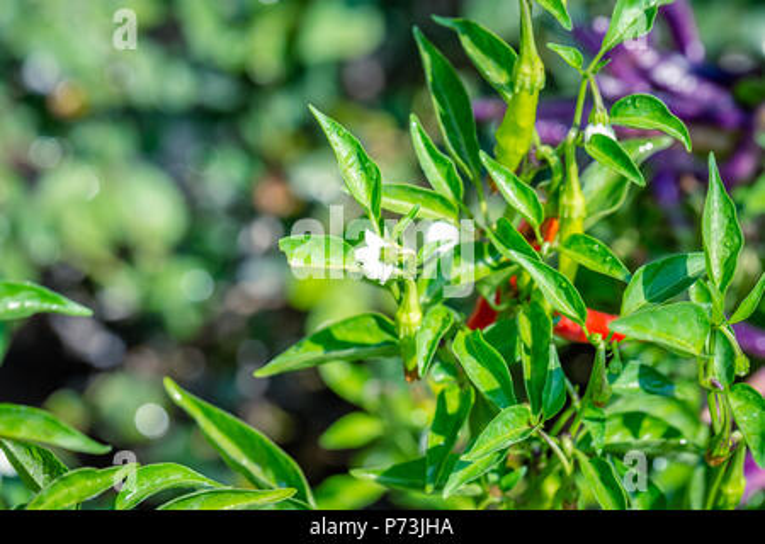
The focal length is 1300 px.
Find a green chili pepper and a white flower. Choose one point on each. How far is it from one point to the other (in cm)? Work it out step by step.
Green chili pepper: at (570, 206), depth ≈ 43.3 cm
White flower: at (374, 257), depth ≈ 40.4 cm
Gap across the image ≈ 6.7 cm
Depth gap = 43.3 − 40.4 = 2.9 cm
Distance = √(gap across the image² + depth gap²) = √(6.7² + 2.9²) = 7.3 cm
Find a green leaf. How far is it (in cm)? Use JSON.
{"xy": [451, 106], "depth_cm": 47.4}
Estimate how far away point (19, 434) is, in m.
0.423
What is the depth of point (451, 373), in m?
0.456
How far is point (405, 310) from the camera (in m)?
0.416
